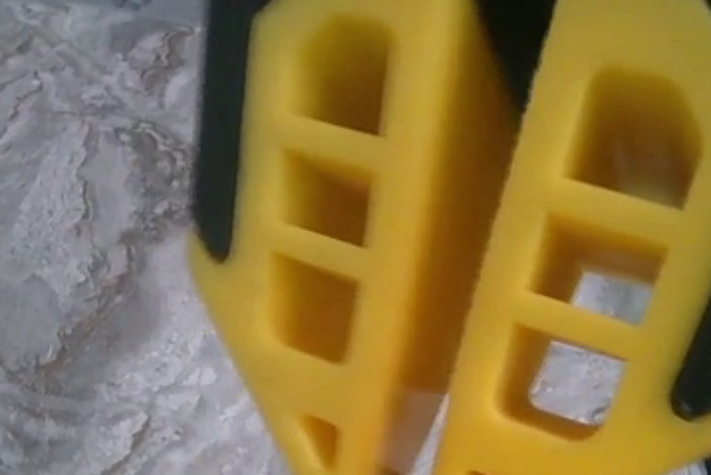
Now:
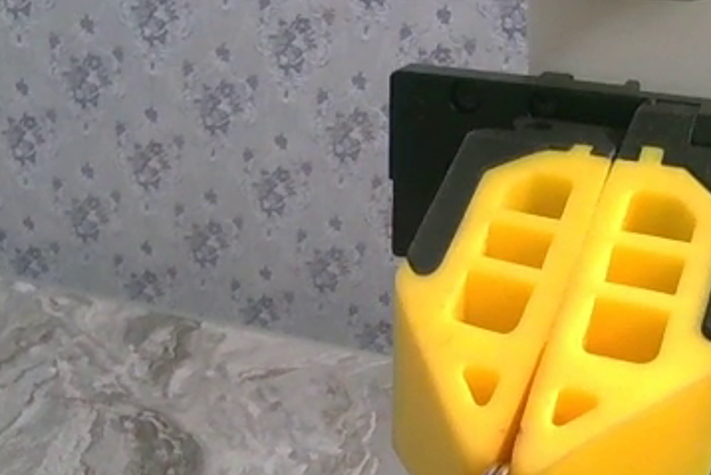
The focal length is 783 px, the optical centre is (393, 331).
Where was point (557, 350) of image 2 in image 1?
moved
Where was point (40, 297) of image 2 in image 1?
[11, 3]
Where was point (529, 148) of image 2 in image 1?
moved
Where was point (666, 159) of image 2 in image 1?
moved
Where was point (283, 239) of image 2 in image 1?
out of view
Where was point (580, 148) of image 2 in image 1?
moved
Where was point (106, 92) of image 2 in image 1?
out of view
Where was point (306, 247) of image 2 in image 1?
out of view
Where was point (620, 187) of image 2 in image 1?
moved
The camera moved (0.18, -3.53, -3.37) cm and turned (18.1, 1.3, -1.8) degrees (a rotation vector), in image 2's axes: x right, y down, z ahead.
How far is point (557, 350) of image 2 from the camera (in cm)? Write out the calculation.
Same point in image 1: it moved, so can't triangulate
Estimated depth ≈ 10.4 cm
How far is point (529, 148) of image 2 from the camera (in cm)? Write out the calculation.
Same point in image 1: it moved, so can't triangulate
Estimated depth ≈ 13.3 cm
